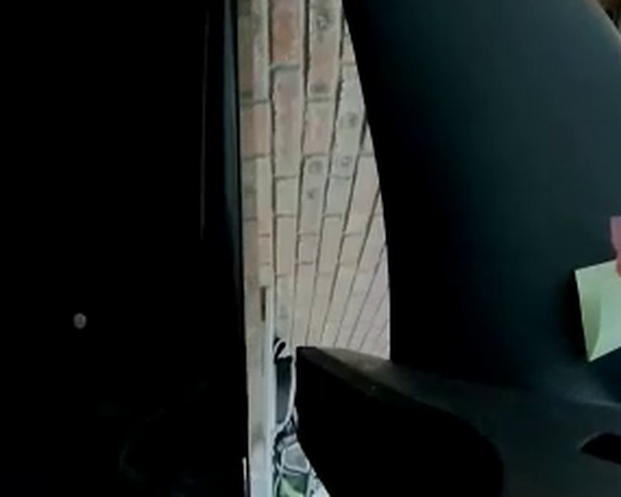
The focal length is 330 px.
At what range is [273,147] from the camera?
1.947 ft

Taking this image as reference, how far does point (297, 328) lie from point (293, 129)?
78.9cm

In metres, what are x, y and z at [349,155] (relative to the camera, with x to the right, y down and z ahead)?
(0.080, -0.180, 0.628)

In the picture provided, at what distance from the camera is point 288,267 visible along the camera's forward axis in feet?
2.926

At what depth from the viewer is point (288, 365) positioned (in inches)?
42.32

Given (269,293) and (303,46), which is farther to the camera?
(269,293)

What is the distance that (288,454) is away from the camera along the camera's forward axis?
1.040m

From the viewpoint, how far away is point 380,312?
1151 mm

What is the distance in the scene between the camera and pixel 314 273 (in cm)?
92.6

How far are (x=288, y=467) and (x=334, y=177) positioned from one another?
38.94 inches

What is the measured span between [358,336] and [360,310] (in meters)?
0.210

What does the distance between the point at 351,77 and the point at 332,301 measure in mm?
716

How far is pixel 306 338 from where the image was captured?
1.265m

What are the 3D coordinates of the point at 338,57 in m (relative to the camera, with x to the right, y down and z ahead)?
(0.052, -0.303, 0.472)

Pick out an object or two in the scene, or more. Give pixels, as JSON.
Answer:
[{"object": "dark seat panel", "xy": [7, 288]}, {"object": "backrest", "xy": [491, 116]}]

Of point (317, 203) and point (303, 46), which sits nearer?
point (303, 46)

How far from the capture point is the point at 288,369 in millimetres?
1058
